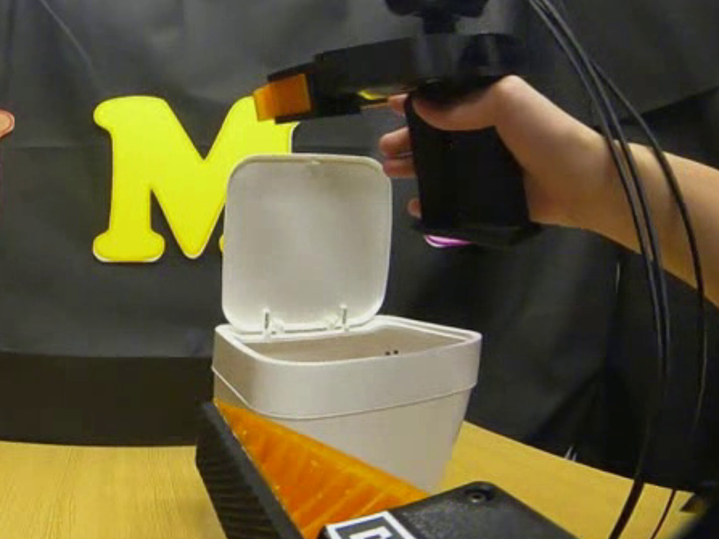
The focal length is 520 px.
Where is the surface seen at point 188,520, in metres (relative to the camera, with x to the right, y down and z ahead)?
(-0.149, 0.324, 0.503)

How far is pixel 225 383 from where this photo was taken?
40.6 centimetres

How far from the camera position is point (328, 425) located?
13.74 inches

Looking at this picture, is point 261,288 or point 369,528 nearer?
point 369,528

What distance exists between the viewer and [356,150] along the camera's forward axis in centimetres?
82.5

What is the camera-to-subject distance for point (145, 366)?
0.68m

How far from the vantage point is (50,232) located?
0.64 m

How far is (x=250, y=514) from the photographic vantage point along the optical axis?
107 millimetres

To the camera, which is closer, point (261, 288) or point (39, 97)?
point (261, 288)

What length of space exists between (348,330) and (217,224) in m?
0.32

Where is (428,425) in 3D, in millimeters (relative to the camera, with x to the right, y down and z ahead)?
(67, 135, 395)

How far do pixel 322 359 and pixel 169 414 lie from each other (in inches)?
12.50

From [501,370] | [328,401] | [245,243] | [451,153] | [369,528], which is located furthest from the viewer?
[501,370]

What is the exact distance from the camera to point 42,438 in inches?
24.70

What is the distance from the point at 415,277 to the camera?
88.8 centimetres

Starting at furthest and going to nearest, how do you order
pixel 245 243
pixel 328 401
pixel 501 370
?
pixel 501 370 → pixel 245 243 → pixel 328 401

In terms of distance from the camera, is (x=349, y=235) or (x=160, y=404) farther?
(x=160, y=404)

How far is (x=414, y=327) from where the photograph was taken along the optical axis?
1.645ft

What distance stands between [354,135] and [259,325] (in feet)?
1.49

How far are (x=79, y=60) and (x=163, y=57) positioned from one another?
13.7cm

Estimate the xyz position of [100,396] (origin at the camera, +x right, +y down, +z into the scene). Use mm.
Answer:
(-351, 220, 658)

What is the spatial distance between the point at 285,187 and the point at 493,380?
2.270 feet
